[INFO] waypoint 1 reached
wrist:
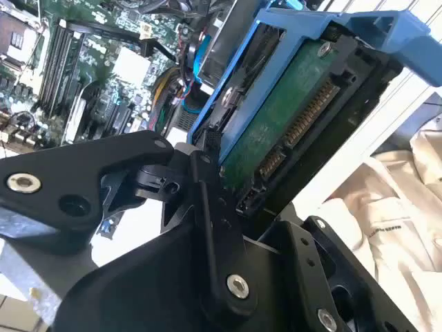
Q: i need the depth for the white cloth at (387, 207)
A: 62.7 cm
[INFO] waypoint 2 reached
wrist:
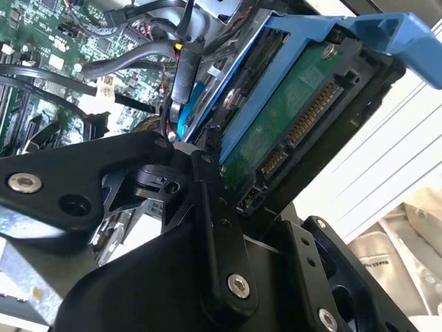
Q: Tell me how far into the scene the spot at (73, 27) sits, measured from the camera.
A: 27.7 cm
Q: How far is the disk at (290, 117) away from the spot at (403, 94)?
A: 32.0 cm
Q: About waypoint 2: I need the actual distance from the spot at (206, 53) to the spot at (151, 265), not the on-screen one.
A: 19.3 cm
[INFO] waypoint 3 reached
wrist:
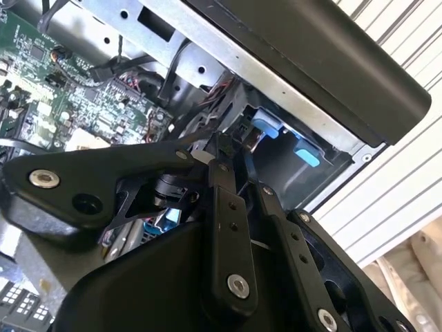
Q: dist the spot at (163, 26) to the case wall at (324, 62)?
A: 11.4 cm
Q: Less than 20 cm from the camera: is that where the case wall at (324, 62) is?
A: yes
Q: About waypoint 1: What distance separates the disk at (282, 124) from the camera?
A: 10.5 cm
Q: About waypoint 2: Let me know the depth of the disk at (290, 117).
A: 10.0 cm
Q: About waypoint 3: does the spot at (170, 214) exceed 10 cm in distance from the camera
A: yes
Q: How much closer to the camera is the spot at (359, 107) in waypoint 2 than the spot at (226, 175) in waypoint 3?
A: 3.0 cm
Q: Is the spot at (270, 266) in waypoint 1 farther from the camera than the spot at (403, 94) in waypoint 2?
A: no
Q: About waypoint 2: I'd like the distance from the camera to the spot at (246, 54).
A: 16.7 cm
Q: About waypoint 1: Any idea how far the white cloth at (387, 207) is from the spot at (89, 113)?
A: 65.2 cm
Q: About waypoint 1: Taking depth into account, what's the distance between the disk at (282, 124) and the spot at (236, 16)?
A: 20.6 cm
